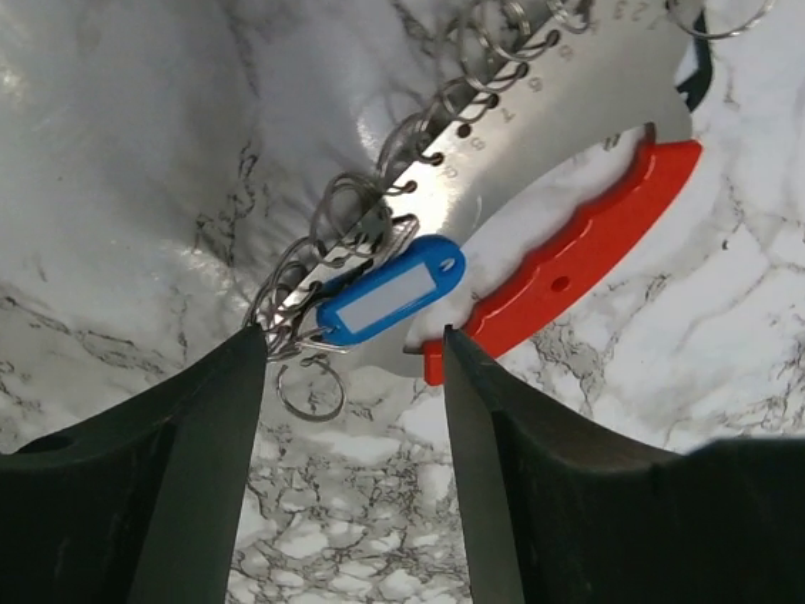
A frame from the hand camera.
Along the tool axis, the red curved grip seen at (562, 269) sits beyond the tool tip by 3.7 cm.
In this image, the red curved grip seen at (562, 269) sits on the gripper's right.
